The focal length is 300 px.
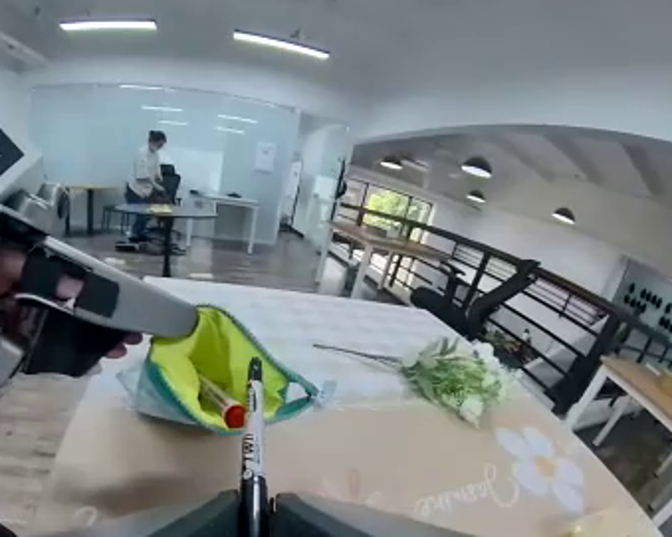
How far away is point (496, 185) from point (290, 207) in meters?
3.546

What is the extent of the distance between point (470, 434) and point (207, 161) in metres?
5.052

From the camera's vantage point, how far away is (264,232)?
505.0 centimetres

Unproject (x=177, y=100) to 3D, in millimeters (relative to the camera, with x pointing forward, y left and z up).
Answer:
(4156, 2264, 2767)

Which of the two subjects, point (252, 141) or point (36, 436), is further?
point (252, 141)

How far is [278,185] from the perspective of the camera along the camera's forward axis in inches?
196.88

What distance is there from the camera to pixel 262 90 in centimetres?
457.4

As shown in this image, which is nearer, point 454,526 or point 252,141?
point 454,526

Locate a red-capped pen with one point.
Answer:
[223, 411]

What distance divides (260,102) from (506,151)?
12.723ft

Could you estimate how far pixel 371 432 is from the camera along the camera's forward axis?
1.094ft

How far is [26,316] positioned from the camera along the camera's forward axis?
10.9 cm

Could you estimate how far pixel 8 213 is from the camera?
0.295ft

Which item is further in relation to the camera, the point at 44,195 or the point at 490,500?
the point at 490,500

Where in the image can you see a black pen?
(252, 478)

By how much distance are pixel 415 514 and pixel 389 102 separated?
5.294m

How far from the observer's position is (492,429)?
41.9cm

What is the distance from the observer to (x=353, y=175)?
18.912 ft

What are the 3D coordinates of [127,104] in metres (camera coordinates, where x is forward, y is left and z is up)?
(3.862, 2.984, 2.774)
